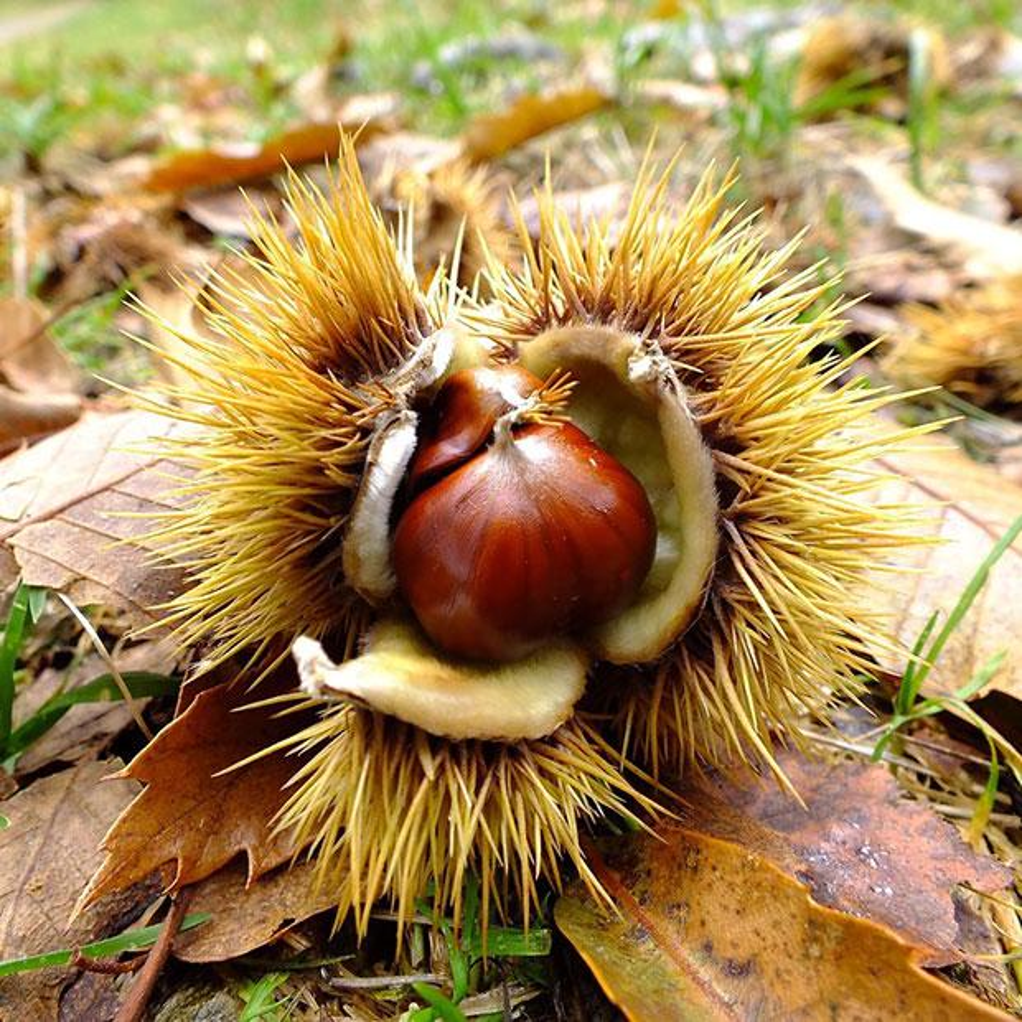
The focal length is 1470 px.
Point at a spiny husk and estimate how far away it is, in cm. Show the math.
Position in the image: (754, 450)
Edges: (650, 173), (768, 762)
Apparent size = √((768 − 650)² + (762 − 173)²) = 601 px
Actual size ≈ 6.8 cm
Depth = focal length × actual size ÷ apparent size = 1470 × 6.8 ÷ 601 = 16.6 cm
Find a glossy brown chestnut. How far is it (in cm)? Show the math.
Position in the image: (523, 543)
Edges: (407, 599), (642, 487)
Apparent size = √((642 − 407)² + (599 − 487)²) = 260 px
Actual size ≈ 2.8 cm
Depth = focal length × actual size ÷ apparent size = 1470 × 2.8 ÷ 260 = 15.8 cm
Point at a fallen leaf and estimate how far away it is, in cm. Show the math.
Position in the image: (851, 846)
Edges: (696, 783), (999, 889)
Apparent size = √((999 − 696)² + (889 − 783)²) = 321 px
Actual size ≈ 3.7 cm
Depth = focal length × actual size ÷ apparent size = 1470 × 3.7 ÷ 321 = 16.9 cm
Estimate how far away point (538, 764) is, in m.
0.16
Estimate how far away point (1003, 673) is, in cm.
18.6
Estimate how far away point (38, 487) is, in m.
0.20
